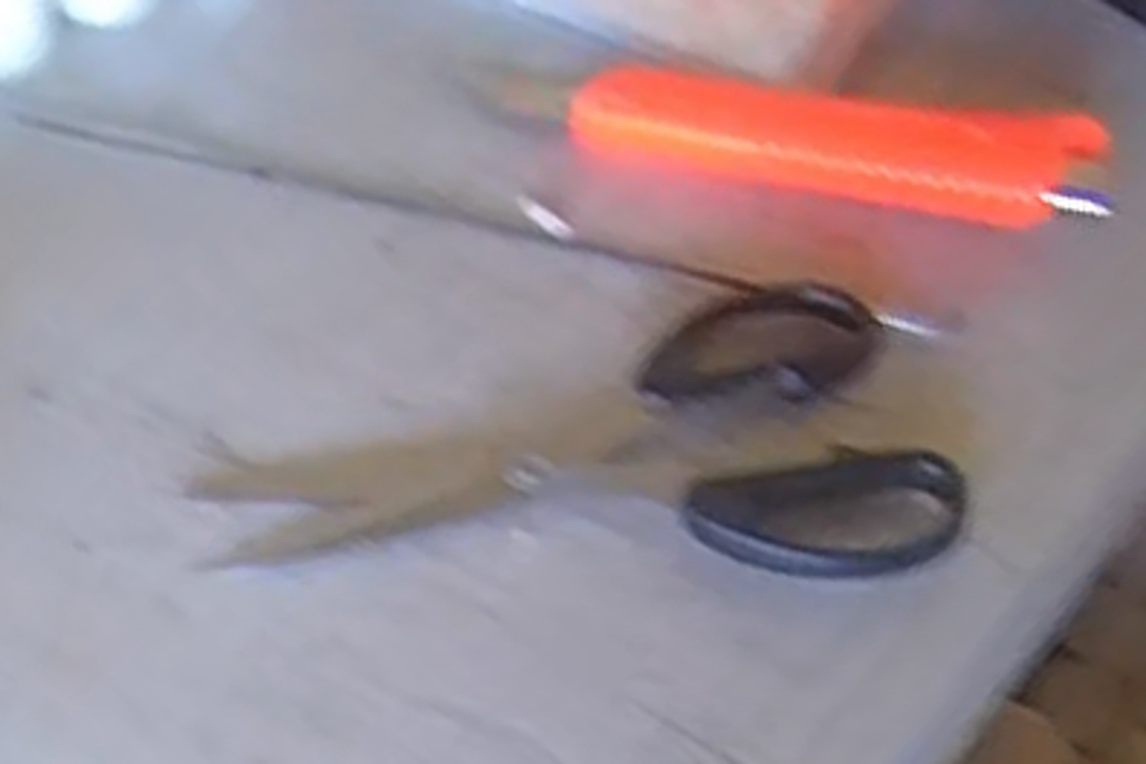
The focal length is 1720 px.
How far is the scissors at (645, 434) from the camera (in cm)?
40.1
